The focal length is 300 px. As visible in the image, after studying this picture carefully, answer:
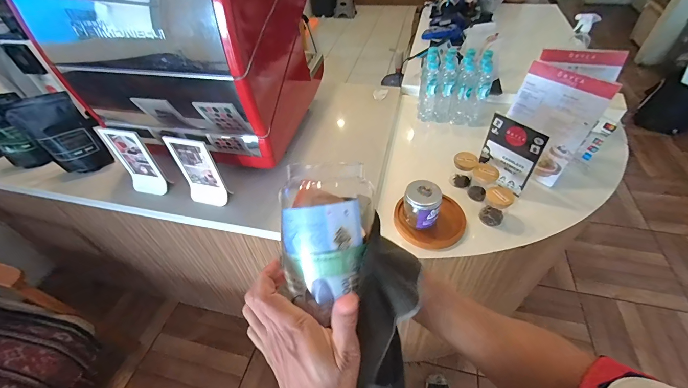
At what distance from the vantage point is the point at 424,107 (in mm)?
1112

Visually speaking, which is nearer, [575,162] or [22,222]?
[575,162]

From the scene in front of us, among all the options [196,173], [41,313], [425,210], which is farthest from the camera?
[41,313]

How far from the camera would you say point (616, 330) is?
142.9 centimetres

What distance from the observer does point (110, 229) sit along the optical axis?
1.14 meters

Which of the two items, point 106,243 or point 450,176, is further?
point 106,243

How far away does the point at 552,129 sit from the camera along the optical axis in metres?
0.86

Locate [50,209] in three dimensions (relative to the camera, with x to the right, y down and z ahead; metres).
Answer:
(-1.110, 0.059, 1.141)

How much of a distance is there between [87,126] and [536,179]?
4.440ft

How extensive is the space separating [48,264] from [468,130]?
2.16 meters

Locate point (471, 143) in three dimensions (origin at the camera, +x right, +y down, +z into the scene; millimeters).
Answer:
(457, -180, 1082)

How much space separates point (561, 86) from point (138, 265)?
1.68 m

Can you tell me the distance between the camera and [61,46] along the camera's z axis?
68.8 centimetres

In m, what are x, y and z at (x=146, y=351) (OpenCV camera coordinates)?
(-0.932, 0.746, 1.428)

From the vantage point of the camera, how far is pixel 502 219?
0.81 meters

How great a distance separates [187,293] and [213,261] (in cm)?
49.0

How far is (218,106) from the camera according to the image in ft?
2.67

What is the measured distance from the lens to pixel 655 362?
4.414ft

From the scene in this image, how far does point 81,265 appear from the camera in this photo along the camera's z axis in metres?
1.68

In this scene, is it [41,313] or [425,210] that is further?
[41,313]

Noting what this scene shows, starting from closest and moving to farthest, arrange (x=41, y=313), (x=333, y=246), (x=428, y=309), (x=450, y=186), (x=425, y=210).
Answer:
(x=333, y=246) < (x=428, y=309) < (x=425, y=210) < (x=450, y=186) < (x=41, y=313)

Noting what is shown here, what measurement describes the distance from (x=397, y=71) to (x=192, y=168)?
74.36 inches

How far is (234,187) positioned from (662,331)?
2.00 meters
